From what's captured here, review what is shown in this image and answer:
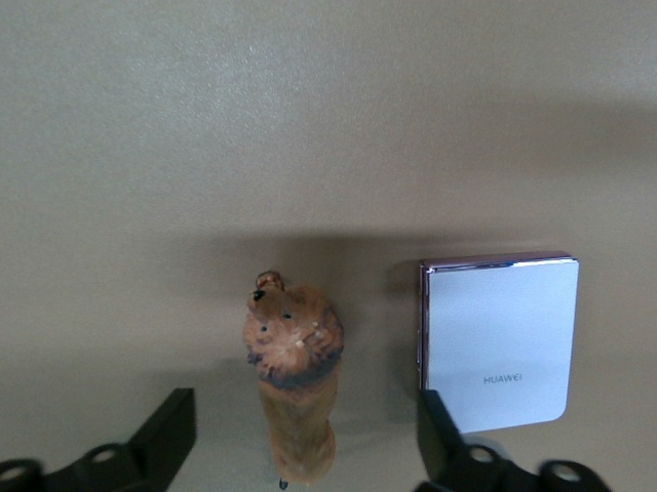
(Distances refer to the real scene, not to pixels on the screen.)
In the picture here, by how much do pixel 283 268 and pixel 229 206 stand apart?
0.037m

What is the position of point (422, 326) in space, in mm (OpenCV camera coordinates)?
(43, 36, 189)

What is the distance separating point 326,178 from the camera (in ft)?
0.585

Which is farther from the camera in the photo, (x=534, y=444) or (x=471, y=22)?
(x=534, y=444)

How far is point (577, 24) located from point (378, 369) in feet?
0.600

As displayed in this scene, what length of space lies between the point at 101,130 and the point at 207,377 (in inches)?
4.79

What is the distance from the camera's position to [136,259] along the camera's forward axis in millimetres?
179

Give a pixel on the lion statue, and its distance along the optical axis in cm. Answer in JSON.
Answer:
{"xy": [292, 388], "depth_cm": 15.5}

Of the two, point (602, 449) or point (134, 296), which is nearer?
point (134, 296)

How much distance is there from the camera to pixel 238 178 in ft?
0.575

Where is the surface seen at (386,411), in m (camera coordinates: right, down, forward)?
(0.028, 0.084, 0.206)

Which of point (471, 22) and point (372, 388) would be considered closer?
point (471, 22)

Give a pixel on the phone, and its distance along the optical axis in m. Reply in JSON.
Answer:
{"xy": [499, 342], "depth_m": 0.191}

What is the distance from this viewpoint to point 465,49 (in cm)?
17.2

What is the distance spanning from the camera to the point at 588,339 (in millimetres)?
207

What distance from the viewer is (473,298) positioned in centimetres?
18.5

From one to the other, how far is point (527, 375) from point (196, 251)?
17.1cm

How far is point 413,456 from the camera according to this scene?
0.213 m

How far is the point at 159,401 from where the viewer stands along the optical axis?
19.4 cm
